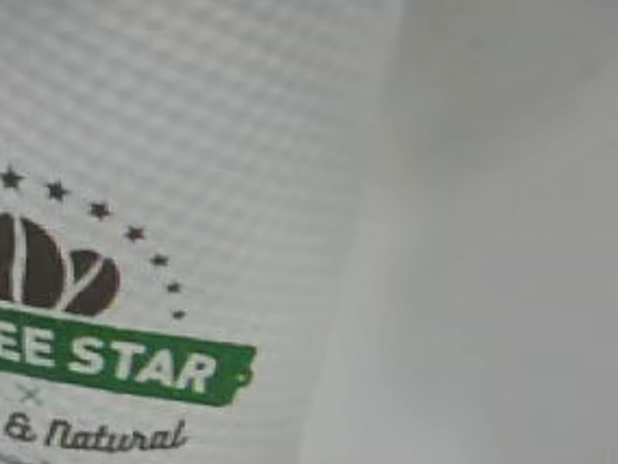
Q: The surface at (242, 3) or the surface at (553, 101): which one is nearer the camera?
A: The surface at (242, 3) is nearer.
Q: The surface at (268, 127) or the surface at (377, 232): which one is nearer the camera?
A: The surface at (268, 127) is nearer.
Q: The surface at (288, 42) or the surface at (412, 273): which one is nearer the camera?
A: The surface at (288, 42) is nearer.
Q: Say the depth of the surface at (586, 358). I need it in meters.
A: Around 0.222 m.
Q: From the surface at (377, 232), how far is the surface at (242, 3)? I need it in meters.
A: About 0.101 m.
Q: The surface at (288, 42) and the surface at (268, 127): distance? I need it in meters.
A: Just about 0.010 m.
